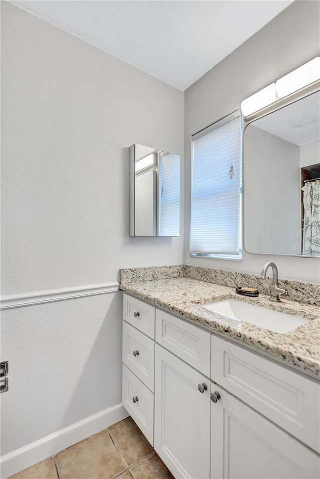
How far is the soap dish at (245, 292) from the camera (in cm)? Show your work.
Edge pixels: (235, 290), (259, 293)
Real span ≈ 13.2 cm
Span in the image = √((259 - 235)² + (293 - 290)²) = 24 px
Focal length ≈ 230 px
Distance from the camera = focal length × real span / span in the image = 230 × 13.2 / 24 = 126.5 cm
